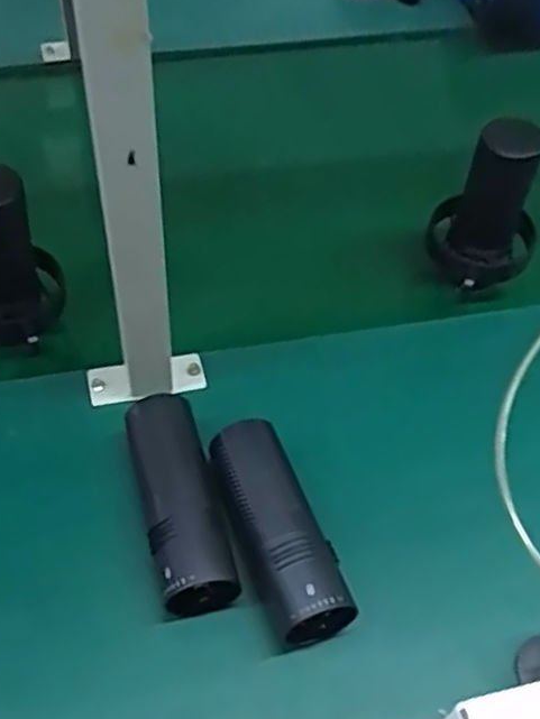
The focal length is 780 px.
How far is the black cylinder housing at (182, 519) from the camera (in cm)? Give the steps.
Opposite edges: (154, 394), (208, 612)
Physical size ≈ 16.8 cm
Apparent size = √((208 − 154)² + (612 − 394)²) = 225 px
Depth = focal length × physical size ÷ apparent size = 780 × 16.8 ÷ 225 = 58.2 cm
